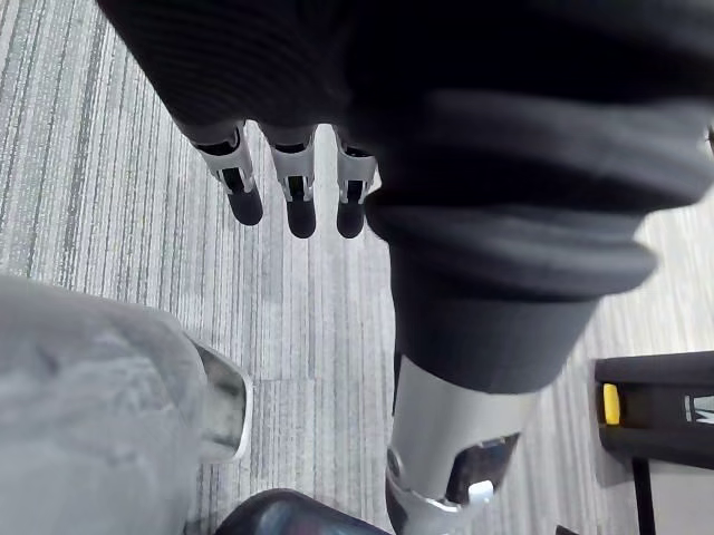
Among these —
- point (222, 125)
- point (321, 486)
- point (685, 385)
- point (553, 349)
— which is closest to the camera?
point (553, 349)

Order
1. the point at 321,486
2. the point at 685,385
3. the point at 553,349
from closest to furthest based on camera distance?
1. the point at 553,349
2. the point at 321,486
3. the point at 685,385

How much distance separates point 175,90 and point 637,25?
0.08m

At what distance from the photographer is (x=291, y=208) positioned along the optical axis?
0.16m

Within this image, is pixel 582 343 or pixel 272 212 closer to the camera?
pixel 272 212

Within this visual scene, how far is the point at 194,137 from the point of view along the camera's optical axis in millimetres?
98

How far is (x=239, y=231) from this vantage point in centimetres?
46.5

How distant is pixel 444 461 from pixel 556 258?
0.05 m

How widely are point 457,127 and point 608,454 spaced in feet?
4.69

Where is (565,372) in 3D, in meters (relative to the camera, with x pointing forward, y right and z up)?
(0.983, 0.582, -0.273)

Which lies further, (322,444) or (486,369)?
(322,444)

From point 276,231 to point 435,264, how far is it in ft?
1.53

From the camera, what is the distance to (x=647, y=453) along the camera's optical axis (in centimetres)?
101.8

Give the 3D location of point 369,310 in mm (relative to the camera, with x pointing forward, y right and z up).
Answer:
(573, 8, -54)

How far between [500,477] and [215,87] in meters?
0.11

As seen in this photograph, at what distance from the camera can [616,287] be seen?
61mm

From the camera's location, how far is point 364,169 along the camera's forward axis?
12.0 cm

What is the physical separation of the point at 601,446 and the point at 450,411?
134.1cm

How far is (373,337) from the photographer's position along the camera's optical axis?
570 mm

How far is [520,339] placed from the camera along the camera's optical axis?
0.204ft

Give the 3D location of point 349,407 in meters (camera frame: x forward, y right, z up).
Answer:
(0.523, -0.024, -0.199)

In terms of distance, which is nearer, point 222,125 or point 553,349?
point 553,349

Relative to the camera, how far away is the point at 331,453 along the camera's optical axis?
49.2cm
